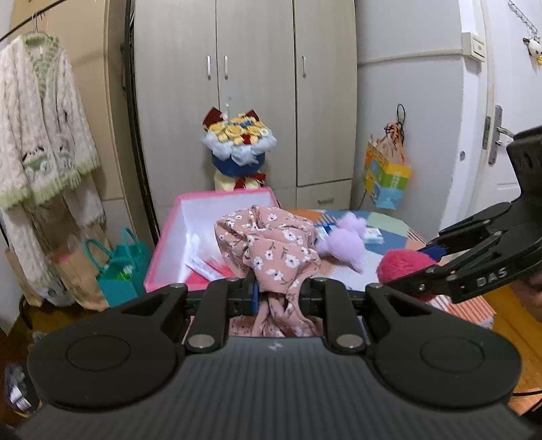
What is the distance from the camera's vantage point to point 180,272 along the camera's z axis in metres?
0.453

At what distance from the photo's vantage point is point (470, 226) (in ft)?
0.642

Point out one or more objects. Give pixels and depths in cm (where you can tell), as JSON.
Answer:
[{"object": "pink floral cloth", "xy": [271, 247], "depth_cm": 12.2}, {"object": "bouquet-like decoration", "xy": [239, 149], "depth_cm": 82.6}, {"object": "pink box", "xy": [163, 244], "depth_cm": 37.8}, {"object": "fluffy white cardigan", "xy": [41, 129]}]

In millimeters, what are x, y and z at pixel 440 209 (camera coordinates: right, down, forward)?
(605, 3, 776)

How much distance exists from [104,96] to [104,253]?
0.735 meters

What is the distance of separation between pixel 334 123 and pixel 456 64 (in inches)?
27.73

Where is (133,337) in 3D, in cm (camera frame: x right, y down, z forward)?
(-3.9, 3.6, 5.6)

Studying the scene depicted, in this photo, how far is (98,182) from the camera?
41.33 inches

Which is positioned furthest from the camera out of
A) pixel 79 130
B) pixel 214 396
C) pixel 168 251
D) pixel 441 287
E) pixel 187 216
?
pixel 79 130

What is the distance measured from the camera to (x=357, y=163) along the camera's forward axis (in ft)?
4.381

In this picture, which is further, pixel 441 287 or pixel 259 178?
pixel 259 178

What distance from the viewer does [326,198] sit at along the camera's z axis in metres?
1.376

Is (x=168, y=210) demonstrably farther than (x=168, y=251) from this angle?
Yes

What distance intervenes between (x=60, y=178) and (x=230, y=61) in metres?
0.841

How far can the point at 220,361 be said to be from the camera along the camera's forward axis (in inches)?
2.02

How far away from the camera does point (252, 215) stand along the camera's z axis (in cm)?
15.9

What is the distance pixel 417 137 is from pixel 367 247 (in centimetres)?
59.9

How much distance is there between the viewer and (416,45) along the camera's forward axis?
0.715 metres
